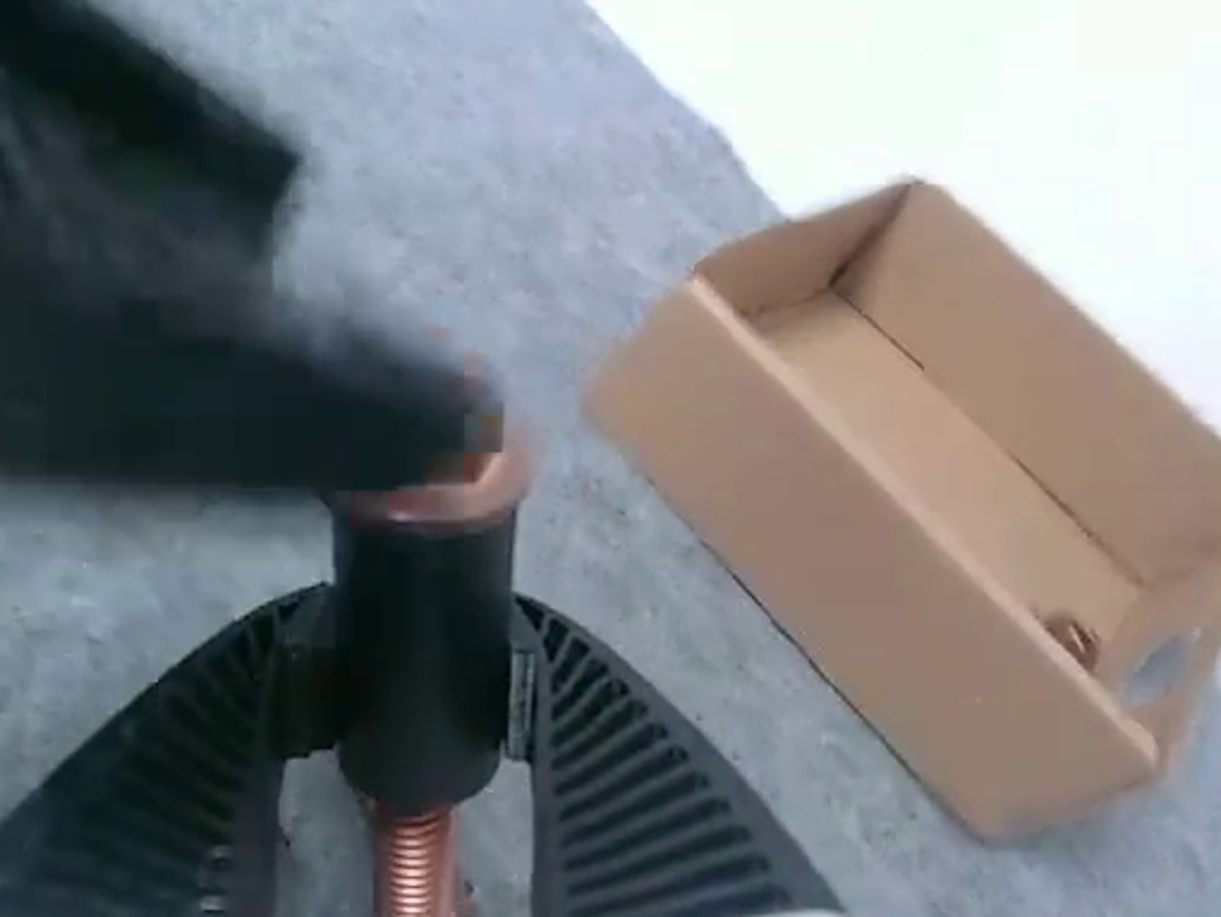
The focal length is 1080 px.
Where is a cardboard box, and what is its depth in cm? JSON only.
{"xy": [961, 496], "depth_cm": 44.0}
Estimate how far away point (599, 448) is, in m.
0.37
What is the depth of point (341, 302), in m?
0.36
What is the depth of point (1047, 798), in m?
0.31
